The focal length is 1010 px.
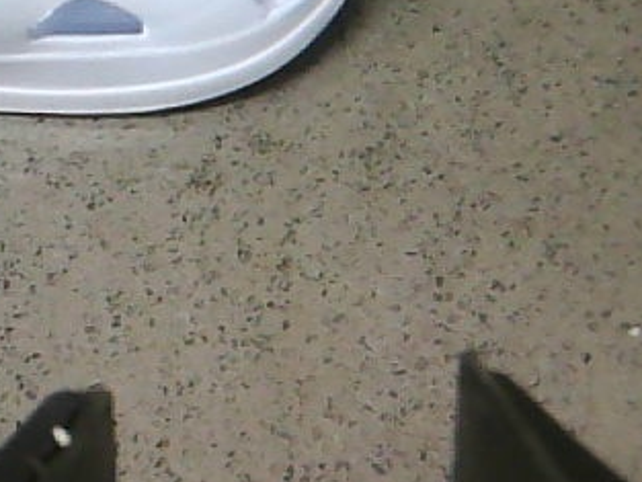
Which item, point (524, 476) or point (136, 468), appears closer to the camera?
point (524, 476)

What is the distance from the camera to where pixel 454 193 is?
285 mm

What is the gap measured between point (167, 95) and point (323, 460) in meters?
0.11

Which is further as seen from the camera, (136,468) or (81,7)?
(81,7)

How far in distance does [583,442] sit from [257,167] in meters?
0.11

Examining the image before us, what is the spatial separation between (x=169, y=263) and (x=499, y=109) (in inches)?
4.27

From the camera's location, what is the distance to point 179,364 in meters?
0.26

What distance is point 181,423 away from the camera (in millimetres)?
247

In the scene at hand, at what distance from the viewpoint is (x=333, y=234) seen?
0.28 metres

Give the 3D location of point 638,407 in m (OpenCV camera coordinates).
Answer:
(0.077, 0.040, 0.256)

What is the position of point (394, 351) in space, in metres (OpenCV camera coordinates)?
(0.019, 0.028, 0.260)

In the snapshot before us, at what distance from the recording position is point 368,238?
0.28 meters

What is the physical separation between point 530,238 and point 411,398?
5.8cm

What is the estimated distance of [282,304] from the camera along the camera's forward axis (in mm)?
265

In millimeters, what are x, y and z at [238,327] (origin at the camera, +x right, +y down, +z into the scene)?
(-21, 22, 261)

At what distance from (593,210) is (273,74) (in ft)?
0.33

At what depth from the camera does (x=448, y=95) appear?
0.995 ft

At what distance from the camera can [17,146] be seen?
287mm

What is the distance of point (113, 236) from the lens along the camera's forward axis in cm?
27.3

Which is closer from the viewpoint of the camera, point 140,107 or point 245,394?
point 245,394

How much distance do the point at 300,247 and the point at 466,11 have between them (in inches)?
4.04

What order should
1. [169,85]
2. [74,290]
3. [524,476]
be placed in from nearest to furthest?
[524,476], [74,290], [169,85]

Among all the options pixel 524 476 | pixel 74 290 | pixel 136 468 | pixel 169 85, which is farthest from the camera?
pixel 169 85
